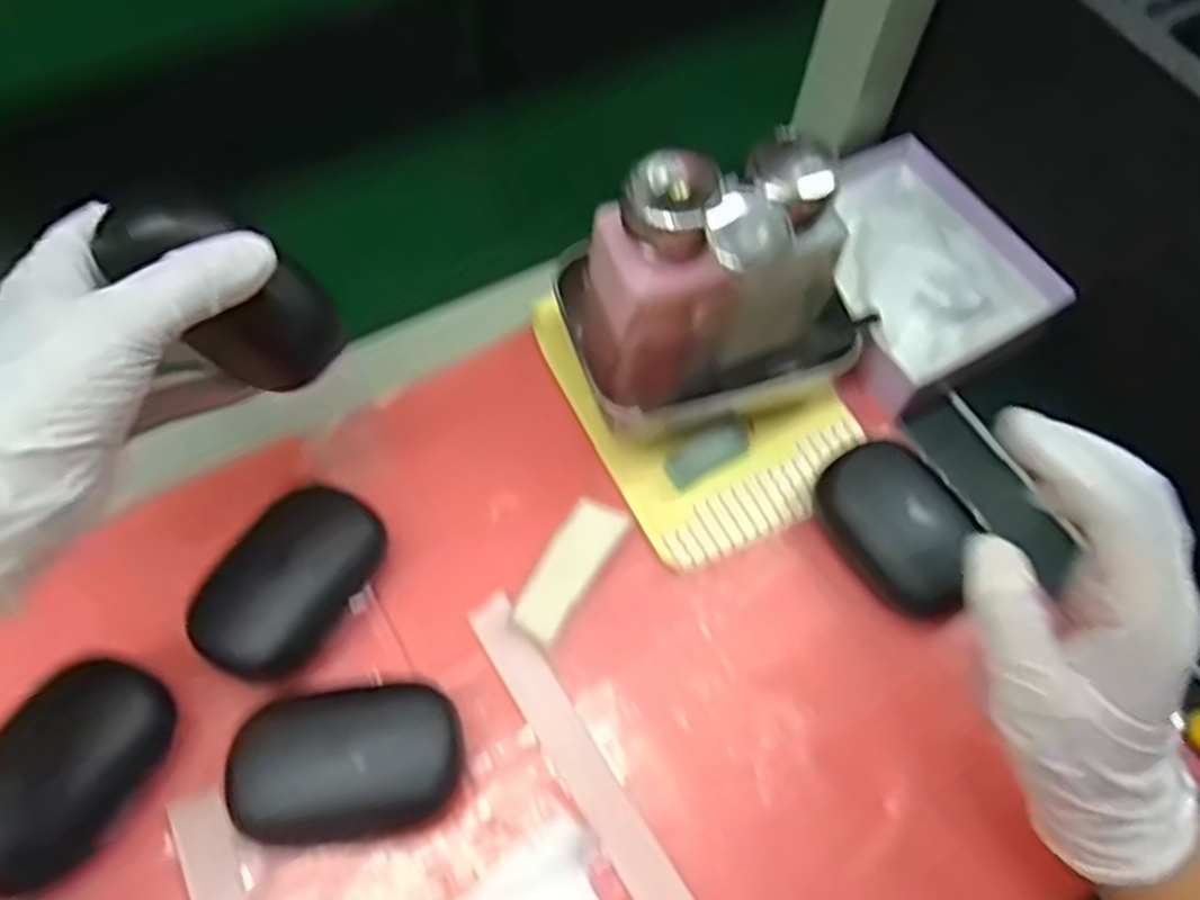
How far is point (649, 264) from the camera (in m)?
0.355
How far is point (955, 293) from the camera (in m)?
0.441
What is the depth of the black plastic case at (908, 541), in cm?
38.9
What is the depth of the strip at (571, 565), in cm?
39.1
